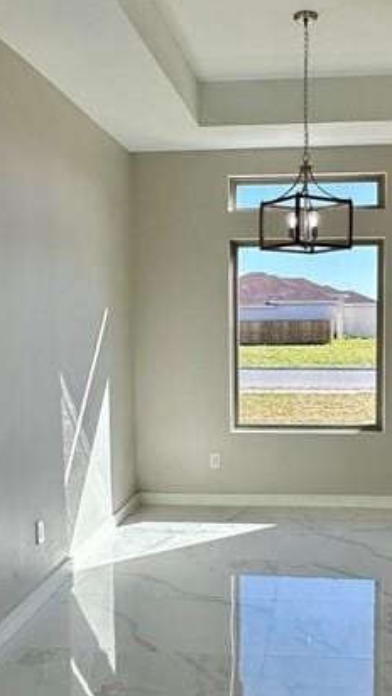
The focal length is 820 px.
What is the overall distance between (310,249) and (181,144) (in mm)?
1829

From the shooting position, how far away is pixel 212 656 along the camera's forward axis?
135 inches

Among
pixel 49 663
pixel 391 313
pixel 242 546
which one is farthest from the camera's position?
pixel 391 313

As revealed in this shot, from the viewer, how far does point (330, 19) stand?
4.28 m

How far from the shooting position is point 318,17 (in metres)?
4.26

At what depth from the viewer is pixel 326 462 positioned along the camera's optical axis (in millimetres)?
6141

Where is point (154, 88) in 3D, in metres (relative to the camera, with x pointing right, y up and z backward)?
(-0.21, 1.39, -4.49)

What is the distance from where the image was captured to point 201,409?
630 cm

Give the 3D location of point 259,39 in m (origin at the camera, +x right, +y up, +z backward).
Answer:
(0.37, 1.73, -4.64)

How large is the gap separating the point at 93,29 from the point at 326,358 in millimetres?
3304

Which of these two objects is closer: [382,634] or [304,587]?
[382,634]

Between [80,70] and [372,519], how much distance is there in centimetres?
354

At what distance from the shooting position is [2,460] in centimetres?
370

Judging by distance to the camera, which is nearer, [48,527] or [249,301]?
[48,527]

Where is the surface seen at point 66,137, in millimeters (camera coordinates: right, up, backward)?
(-709, 1171, -4694)

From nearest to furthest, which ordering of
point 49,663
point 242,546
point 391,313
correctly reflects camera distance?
point 49,663, point 242,546, point 391,313

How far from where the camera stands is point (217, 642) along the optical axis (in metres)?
3.58

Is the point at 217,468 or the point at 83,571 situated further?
the point at 217,468

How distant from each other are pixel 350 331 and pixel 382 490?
1.23 meters

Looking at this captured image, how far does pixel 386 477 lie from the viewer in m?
6.05

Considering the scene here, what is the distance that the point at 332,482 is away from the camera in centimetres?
614

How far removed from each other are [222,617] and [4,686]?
1088 mm

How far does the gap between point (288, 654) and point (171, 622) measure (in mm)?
648
